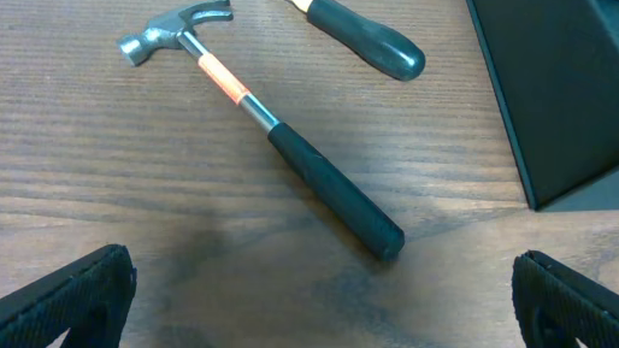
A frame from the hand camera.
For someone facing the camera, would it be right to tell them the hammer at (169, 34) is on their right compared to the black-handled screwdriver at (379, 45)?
yes
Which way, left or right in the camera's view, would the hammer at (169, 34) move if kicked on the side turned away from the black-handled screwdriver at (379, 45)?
right
